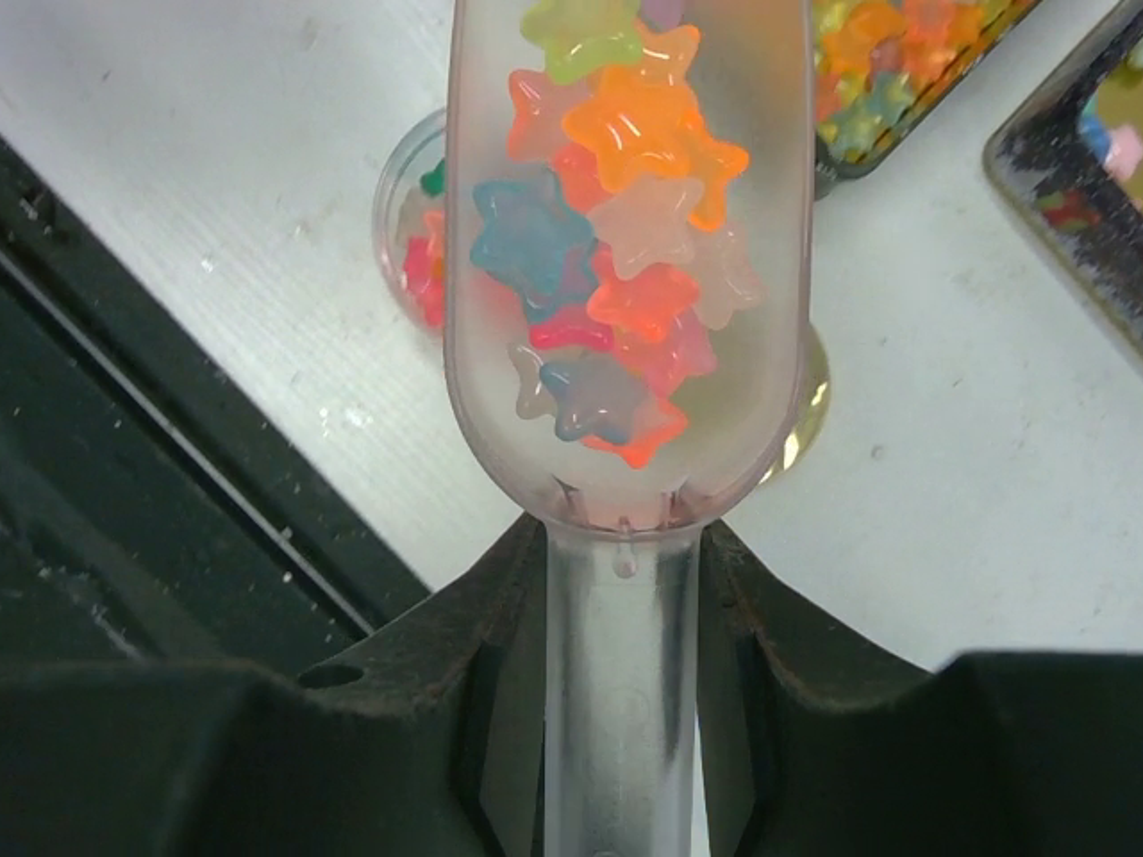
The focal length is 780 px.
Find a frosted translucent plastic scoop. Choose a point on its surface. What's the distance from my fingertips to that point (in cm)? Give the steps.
Where the fingertips would meet: at (620, 522), depth ≈ 14.9 cm
Frosted translucent plastic scoop: at (633, 120), depth ≈ 11.8 cm
Ahead = object depth − fingertip depth = 11.8 − 14.9 = -3.1 cm
Right of the fingertips ≈ 0.3 cm
Down from the fingertips ≈ -6.5 cm
Distance = √(ahead² + right² + down²) = √((-3.1)² + 0.3² + (-6.5)²) = 7.2 cm
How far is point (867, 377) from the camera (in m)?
0.325
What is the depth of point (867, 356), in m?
0.324
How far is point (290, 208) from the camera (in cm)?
29.0
